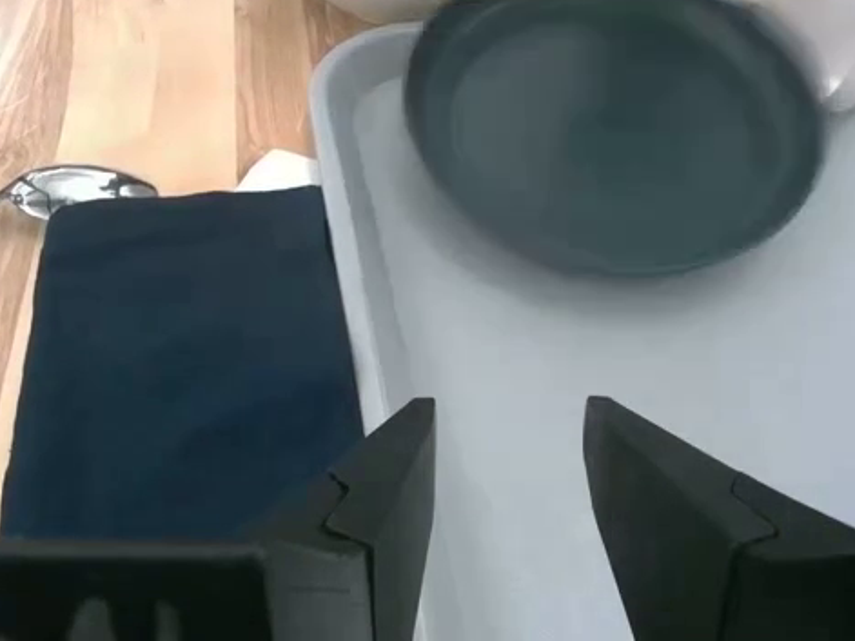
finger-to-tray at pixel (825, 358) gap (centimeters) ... 20.5
